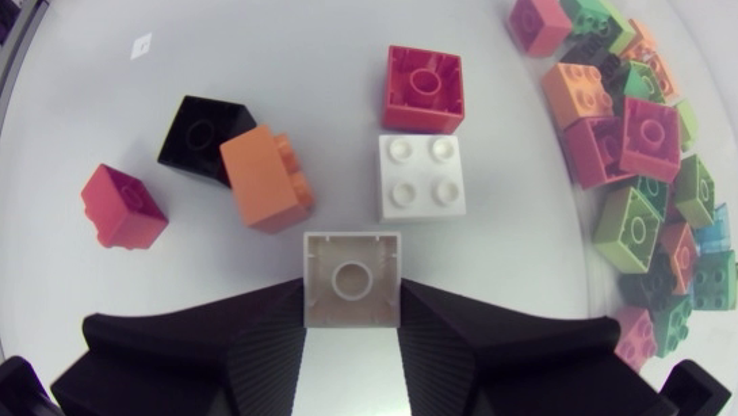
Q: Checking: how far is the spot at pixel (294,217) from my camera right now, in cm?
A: 11.1 centimetres.
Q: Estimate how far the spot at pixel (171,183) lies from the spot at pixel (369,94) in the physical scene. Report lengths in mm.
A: 104 millimetres.
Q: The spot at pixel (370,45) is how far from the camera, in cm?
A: 14.3 centimetres.
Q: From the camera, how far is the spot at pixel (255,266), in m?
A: 0.121 metres.
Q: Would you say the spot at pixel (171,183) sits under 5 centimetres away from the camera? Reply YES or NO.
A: NO.
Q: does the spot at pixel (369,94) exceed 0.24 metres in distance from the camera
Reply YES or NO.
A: NO.
